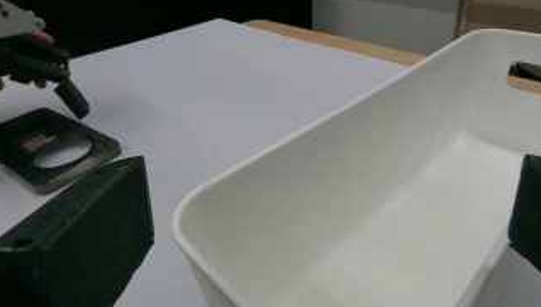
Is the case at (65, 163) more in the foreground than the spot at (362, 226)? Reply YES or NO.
NO.
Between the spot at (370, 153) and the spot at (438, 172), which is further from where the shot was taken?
The spot at (438, 172).
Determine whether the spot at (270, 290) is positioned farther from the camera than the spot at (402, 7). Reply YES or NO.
NO.
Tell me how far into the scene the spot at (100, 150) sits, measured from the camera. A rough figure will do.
350 millimetres.
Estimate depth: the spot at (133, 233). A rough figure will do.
84 millimetres.
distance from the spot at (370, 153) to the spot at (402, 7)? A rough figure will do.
1530 millimetres.
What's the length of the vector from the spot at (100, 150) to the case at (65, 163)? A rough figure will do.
36 millimetres.
